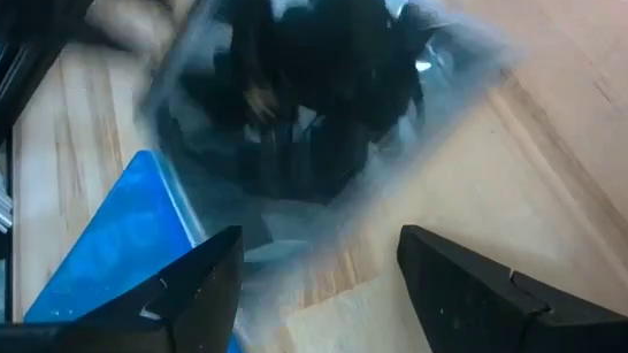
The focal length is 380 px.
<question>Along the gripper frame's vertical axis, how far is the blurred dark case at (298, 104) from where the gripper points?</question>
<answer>Up 0.035 metres</answer>
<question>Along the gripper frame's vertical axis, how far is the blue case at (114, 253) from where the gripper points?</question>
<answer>Down 0.052 metres</answer>
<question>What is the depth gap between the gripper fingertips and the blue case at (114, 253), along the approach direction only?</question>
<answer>0.082 metres</answer>
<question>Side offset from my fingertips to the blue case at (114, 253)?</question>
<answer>Left 0.111 metres</answer>
